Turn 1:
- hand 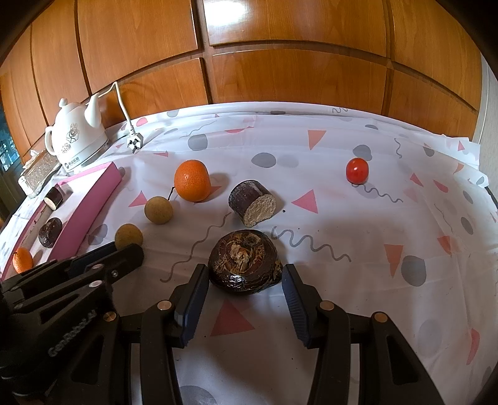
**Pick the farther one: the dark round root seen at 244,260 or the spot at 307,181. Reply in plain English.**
Of the dark round root seen at 244,260 and the spot at 307,181, the camera is farther from the spot at 307,181.

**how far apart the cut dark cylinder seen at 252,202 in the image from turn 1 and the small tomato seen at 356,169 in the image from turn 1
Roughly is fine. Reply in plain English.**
The distance of the cut dark cylinder seen at 252,202 in the image from turn 1 from the small tomato seen at 356,169 in the image from turn 1 is about 0.13 meters.

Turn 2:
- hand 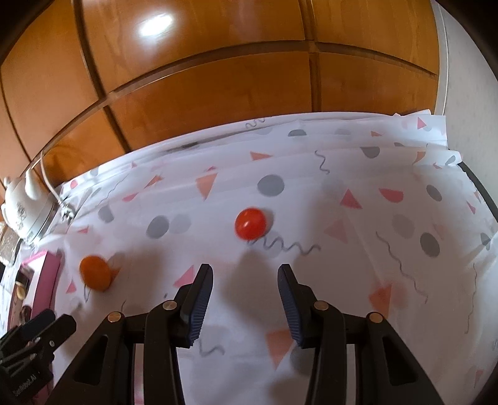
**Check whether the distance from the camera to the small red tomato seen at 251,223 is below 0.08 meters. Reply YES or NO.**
NO.

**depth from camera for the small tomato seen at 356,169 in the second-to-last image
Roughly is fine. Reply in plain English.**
From the look of it, the small tomato seen at 356,169 in the second-to-last image is 0.18 meters from the camera.

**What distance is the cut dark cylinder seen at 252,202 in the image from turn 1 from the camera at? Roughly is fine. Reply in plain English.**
The distance from the camera to the cut dark cylinder seen at 252,202 in the image from turn 1 is 0.14 meters.

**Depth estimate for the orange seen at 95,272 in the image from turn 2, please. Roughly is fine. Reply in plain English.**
The camera sees the orange seen at 95,272 in the image from turn 2 at a depth of 0.15 meters.

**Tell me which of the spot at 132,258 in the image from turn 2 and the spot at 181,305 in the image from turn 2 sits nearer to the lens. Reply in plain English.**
Checking the spot at 132,258 in the image from turn 2 against the spot at 181,305 in the image from turn 2, the one with less depth is the spot at 181,305 in the image from turn 2.

